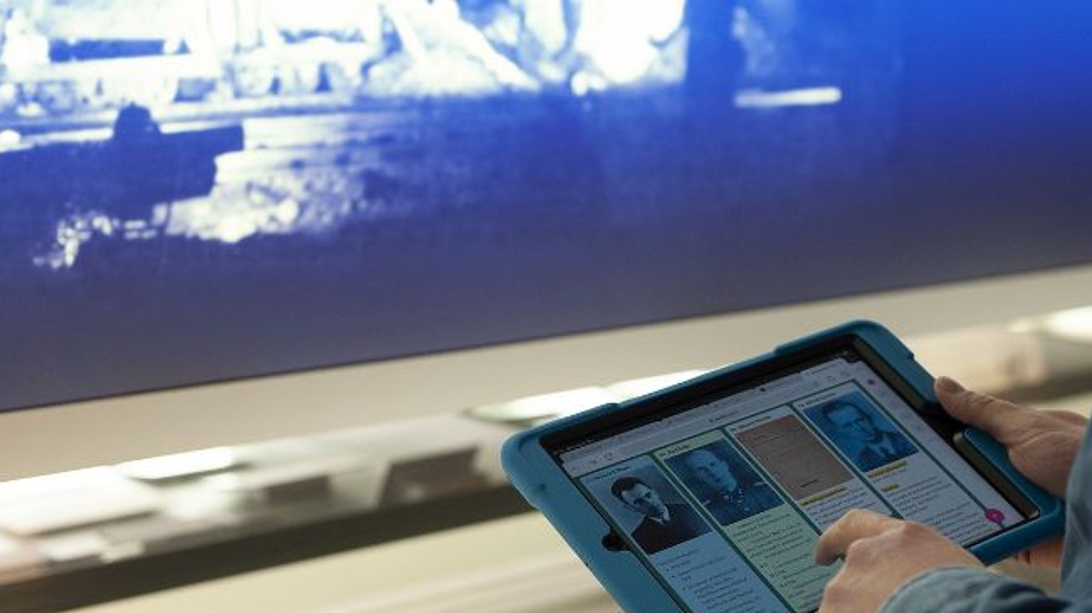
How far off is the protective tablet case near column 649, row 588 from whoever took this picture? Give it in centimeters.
127.4 centimeters.
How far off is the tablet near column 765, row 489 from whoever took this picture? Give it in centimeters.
134.8 centimeters.
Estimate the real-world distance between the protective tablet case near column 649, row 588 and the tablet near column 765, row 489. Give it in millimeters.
107 millimeters.
